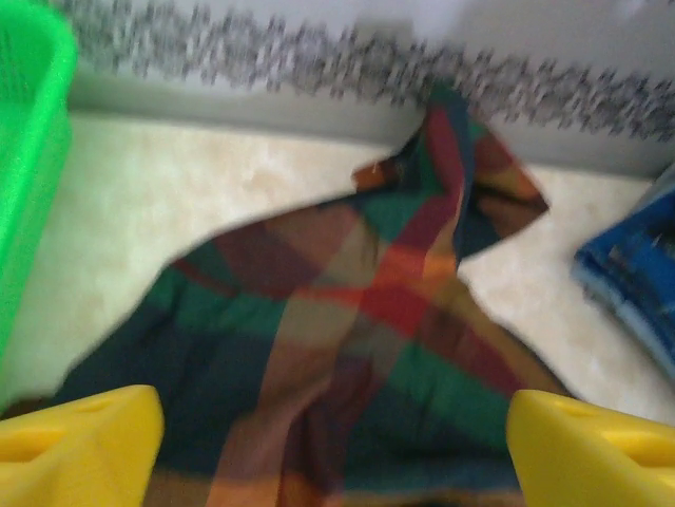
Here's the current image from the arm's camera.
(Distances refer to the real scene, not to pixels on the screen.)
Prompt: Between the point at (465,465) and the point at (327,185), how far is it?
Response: Approx. 257 mm.

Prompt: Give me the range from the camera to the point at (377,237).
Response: Approx. 324 mm.

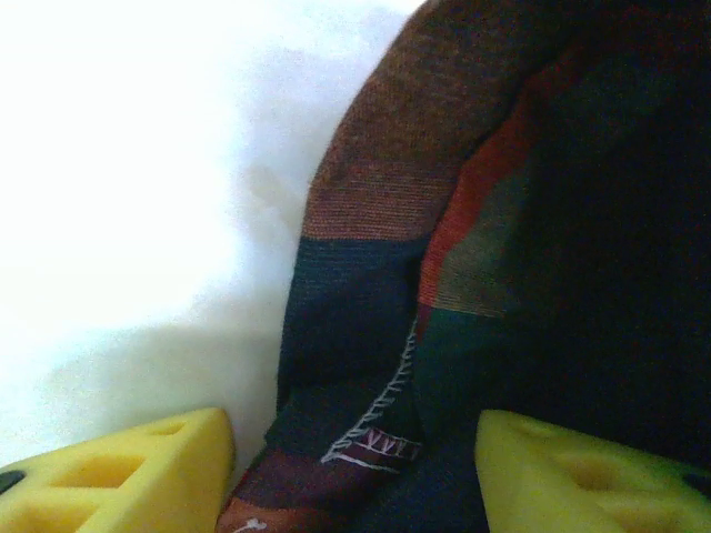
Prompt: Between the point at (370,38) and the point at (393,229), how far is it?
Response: Approx. 39 mm.

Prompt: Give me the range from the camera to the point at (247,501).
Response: Approx. 87 mm.

